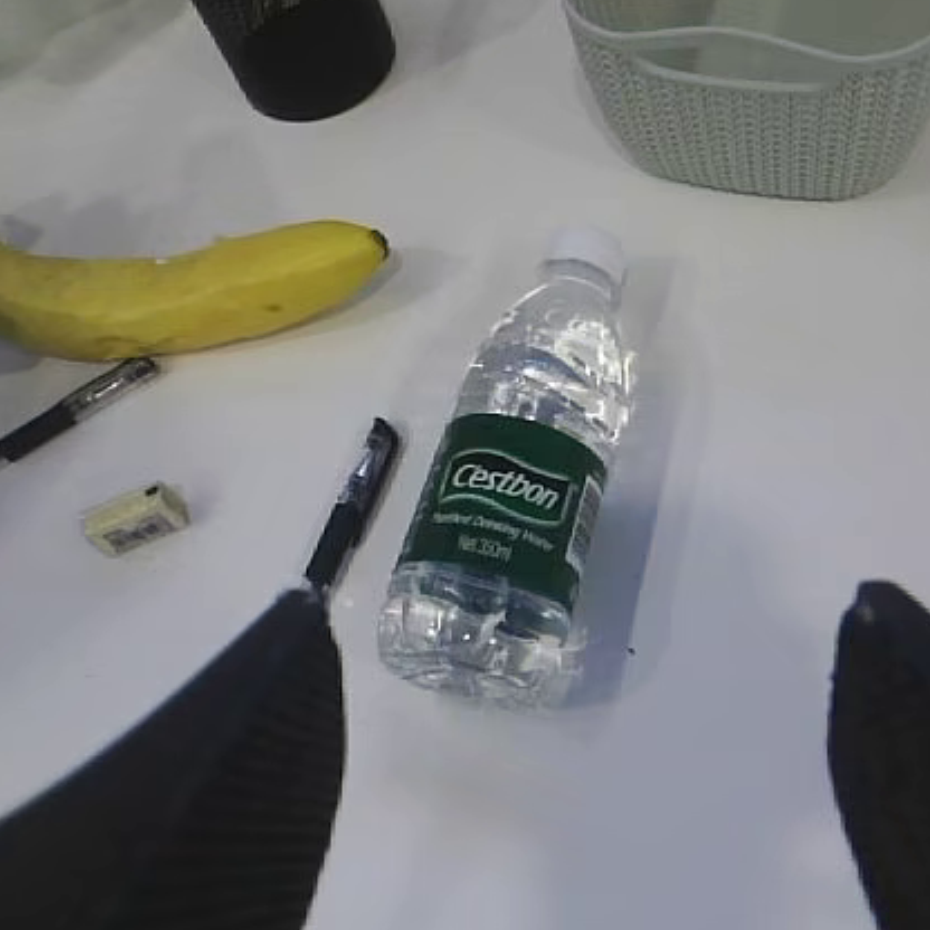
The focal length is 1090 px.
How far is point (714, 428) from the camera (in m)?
0.412
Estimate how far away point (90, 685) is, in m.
0.400
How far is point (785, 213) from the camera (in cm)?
45.9
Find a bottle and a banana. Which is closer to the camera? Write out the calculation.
Bottle: at (475, 624), depth ≈ 33.3 cm
Banana: at (251, 285), depth ≈ 43.9 cm
Comparison: 33.3 < 43.9
Closer to the camera: bottle
